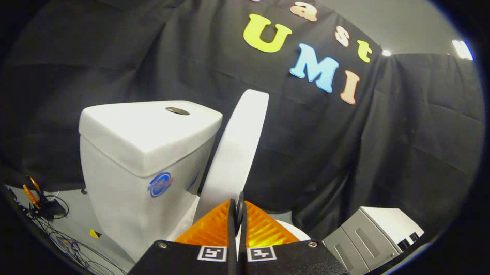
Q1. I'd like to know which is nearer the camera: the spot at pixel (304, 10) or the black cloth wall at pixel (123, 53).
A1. the black cloth wall at pixel (123, 53)

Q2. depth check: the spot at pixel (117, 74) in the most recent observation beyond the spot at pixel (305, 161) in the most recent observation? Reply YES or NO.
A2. NO

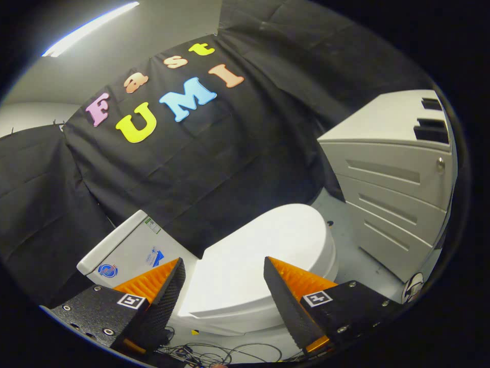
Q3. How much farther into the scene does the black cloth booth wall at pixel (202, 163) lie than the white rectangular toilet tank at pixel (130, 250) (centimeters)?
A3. about 75.8 cm

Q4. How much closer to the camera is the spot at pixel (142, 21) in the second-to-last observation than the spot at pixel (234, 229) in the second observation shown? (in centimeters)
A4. 57.3 cm

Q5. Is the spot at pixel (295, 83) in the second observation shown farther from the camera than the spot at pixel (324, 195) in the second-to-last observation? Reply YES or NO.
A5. NO

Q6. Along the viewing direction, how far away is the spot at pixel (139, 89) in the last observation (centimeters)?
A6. about 96.3 cm

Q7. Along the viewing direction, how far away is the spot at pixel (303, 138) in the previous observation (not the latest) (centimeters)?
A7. about 115.2 cm

